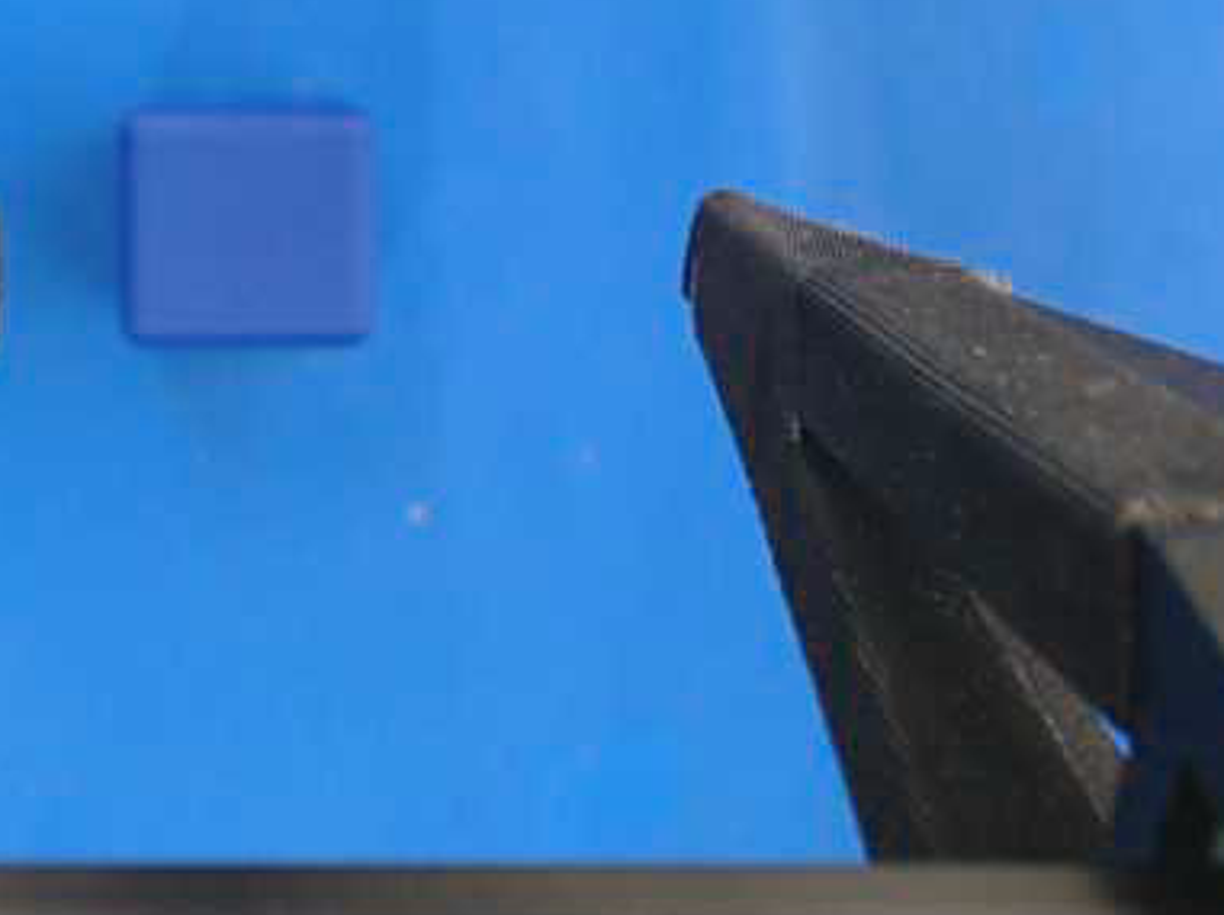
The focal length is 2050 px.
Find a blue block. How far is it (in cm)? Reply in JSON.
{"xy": [252, 226], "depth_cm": 30.7}
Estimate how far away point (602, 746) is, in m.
0.364
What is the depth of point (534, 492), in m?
0.361
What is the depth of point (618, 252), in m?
0.360
